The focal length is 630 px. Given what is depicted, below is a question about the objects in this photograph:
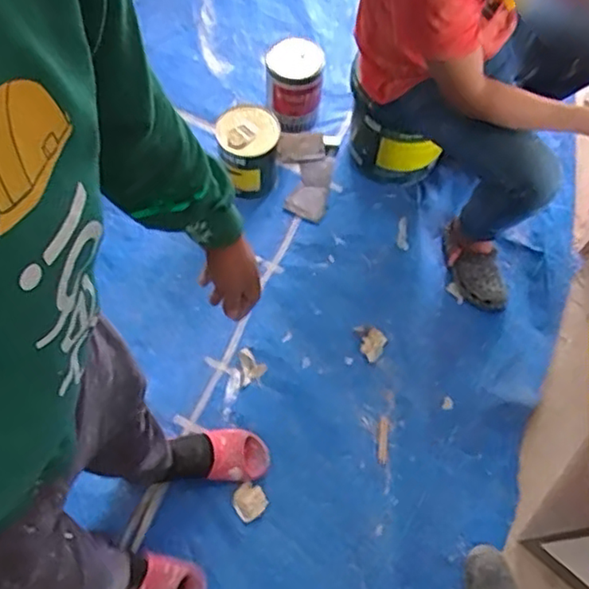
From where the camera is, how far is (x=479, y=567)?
136.0 cm

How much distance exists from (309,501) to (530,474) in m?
0.55

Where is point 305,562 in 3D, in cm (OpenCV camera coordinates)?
(2.4, 59.8, 140.2)

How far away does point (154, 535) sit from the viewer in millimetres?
1410

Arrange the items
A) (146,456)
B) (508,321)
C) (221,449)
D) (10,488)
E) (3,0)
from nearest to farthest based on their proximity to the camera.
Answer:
(3,0)
(10,488)
(146,456)
(221,449)
(508,321)

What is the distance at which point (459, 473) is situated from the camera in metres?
1.51

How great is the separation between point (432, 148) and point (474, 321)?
1.524 ft

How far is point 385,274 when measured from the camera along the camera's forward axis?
1.71 meters

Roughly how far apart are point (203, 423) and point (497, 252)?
0.92 m

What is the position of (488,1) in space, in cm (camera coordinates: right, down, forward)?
(37.3, -56.5, 120.8)

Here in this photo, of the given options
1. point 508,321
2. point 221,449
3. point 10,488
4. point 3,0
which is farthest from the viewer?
point 508,321

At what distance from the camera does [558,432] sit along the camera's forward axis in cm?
154.4

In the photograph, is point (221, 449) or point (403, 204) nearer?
point (221, 449)

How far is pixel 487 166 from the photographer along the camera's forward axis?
1.31 meters

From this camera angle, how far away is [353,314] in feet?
5.45

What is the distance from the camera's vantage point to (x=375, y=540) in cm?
143.9

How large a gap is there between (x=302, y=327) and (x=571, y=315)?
30.09 inches

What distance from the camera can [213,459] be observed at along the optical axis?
143.7 cm

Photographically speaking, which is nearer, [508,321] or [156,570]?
[156,570]

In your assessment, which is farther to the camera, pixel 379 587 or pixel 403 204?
pixel 403 204

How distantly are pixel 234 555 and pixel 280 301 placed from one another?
0.64 metres

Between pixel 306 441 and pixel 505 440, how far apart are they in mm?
485

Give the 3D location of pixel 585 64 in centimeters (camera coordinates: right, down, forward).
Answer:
(68.9, -54.4, 148.7)
